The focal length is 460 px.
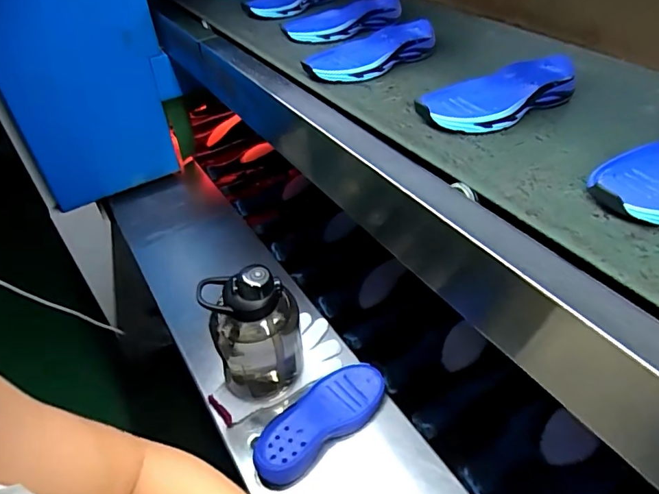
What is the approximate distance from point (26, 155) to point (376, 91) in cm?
85.0

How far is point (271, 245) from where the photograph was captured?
3.505 ft

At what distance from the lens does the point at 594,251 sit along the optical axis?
14.97 inches

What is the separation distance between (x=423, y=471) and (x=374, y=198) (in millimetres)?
384

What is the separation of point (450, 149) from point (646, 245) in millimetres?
205

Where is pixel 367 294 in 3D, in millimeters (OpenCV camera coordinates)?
(73, 88, 933)

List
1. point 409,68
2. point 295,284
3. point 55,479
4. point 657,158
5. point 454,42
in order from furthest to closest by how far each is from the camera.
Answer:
point 295,284, point 454,42, point 409,68, point 657,158, point 55,479

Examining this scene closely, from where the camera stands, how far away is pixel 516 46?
2.271ft

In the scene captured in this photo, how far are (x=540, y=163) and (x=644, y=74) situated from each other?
0.893 ft

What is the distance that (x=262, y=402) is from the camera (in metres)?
0.739

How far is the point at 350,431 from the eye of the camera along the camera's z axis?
28.00 inches

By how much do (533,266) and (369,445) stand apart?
44.6 centimetres

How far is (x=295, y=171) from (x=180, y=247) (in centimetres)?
41.2

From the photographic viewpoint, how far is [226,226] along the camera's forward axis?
42.75 inches

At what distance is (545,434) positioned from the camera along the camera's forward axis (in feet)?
2.455

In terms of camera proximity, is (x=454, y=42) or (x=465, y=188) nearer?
(x=465, y=188)

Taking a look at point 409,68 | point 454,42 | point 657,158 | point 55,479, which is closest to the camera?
point 55,479

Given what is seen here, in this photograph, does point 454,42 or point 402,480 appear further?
point 454,42

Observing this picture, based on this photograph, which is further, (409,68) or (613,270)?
(409,68)

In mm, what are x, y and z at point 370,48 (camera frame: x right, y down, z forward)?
(62, -307, 682)

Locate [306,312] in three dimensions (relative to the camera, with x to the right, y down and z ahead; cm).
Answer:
(-4.4, 11.5, 86.3)

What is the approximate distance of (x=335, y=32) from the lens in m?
0.754

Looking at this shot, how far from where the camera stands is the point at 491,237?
0.392 meters
